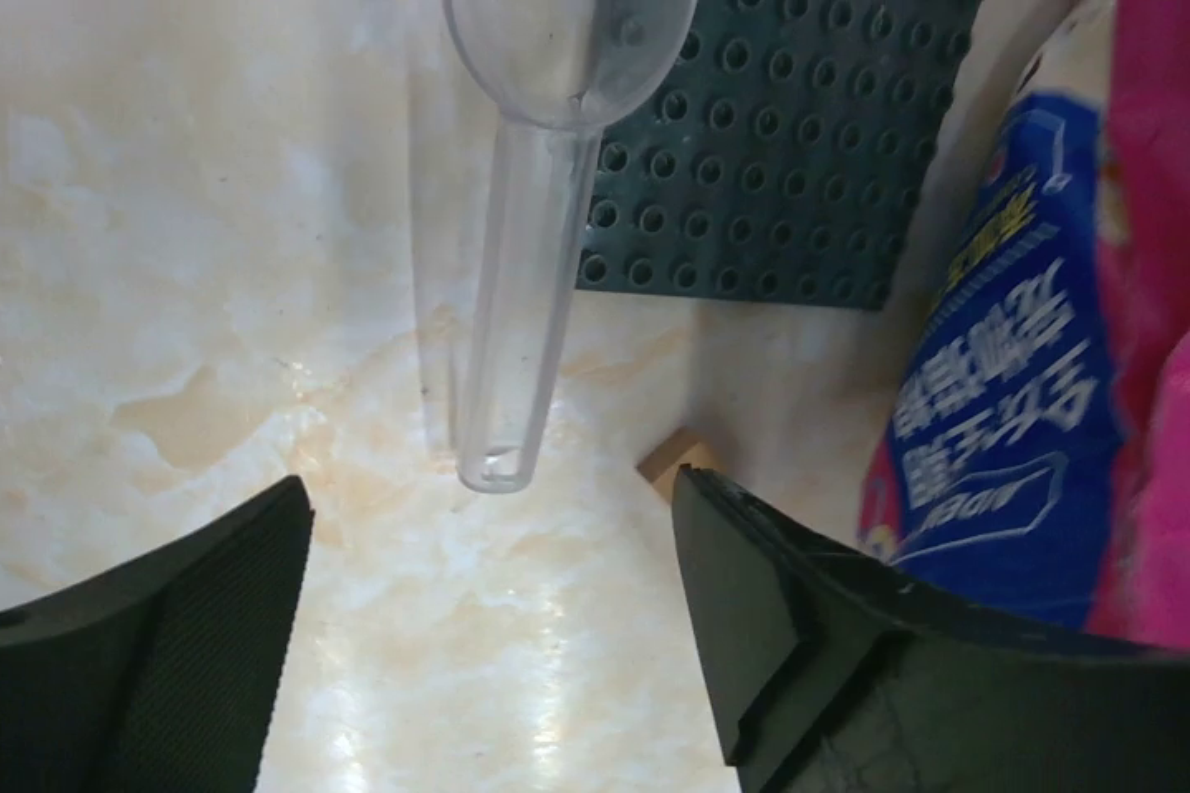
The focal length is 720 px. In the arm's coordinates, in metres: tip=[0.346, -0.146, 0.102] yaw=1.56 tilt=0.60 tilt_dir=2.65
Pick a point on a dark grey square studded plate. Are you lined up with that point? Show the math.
Dark grey square studded plate: pixel (780, 156)
Spot straight below the gripper: (420, 370)
Gap right in the image: about 0.115 m
Gap up in the image: about 0.063 m
Image right, in the arm's axes = (cos(yaw), sin(yaw)) = (cos(1.56), sin(1.56)) = (0.011, 1.000)
Image up, in the arm's axes = (-sin(yaw), cos(yaw)) = (-1.000, 0.011)
Move = gap right * image right + gap up * image up = 0.115 * (0.011, 1.000) + 0.063 * (-1.000, 0.011) = (-0.062, 0.116) m
Goal = tip + move = (0.346, -0.146) + (-0.062, 0.116) = (0.284, -0.030) m
Length of the move = sqrt((-0.062)^2 + 0.116^2) = 0.132 m
Lined up (within 0.02 m)? 0.132 >= 0.02, so no
